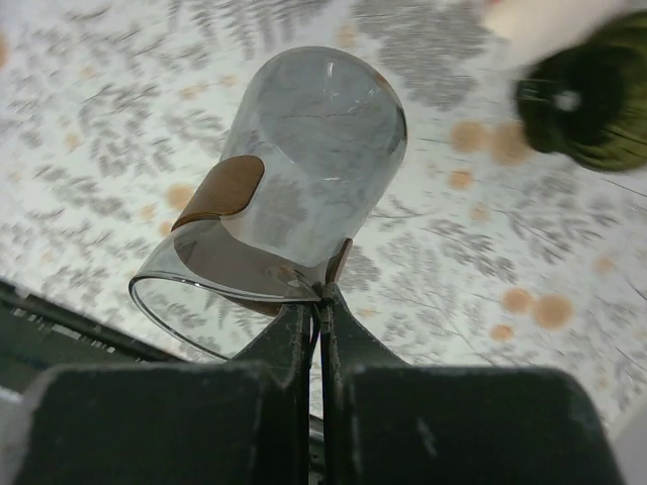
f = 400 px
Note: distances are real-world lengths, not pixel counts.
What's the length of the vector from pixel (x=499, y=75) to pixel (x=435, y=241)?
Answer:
roughly 161 mm
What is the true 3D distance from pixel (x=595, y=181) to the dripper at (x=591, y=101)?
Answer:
roughly 94 mm
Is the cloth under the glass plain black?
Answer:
No, the cloth is pale with a grey and orange plant-like pattern.
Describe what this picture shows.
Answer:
A black gripper holds the rim of a clear glass vessel with a brown band, above a pale cloth printed with grey leaves and orange spots, with a dark green object near the upper right.
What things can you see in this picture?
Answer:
A clear glass vessel with a brown band, a dark green round object, a pale patterned tablecloth and black gripper fingers are in view.
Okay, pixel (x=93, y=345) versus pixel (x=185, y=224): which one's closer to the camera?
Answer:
pixel (x=185, y=224)
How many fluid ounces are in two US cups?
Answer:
Two US cups hold 16 US fluid ounces.
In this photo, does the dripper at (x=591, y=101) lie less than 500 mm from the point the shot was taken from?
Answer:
yes
